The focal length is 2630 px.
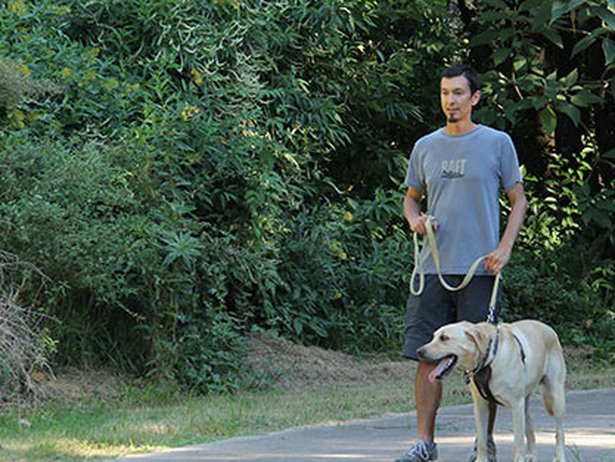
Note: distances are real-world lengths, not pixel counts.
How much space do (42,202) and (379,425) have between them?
3.30 meters

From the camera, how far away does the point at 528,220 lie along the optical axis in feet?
108

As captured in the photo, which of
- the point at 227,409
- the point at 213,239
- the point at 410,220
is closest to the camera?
the point at 410,220

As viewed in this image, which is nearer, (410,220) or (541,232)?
(410,220)

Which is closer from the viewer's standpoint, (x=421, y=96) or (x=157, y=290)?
(x=157, y=290)

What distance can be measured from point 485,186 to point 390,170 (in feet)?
52.5

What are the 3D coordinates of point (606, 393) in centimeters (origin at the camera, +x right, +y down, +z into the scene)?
(281, 152, 2467)

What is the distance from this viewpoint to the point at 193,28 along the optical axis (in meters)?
26.2

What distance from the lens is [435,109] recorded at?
1343 inches

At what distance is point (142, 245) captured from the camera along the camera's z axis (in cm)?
2209

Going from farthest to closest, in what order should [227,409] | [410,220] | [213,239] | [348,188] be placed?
[348,188], [213,239], [227,409], [410,220]

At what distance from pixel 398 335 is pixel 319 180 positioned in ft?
7.88

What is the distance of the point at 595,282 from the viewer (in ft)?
107

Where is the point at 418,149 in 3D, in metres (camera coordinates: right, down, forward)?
(0.71, -0.52, 16.89)

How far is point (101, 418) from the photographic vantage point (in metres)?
19.4

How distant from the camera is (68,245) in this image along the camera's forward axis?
68.7 ft

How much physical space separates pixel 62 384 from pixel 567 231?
13089mm

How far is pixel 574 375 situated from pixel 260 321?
3.37 m

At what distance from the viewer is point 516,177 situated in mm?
16291

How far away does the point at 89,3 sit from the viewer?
2618 cm

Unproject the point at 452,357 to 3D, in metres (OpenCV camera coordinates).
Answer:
(0.82, 0.72, 14.89)

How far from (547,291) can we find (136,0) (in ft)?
25.0
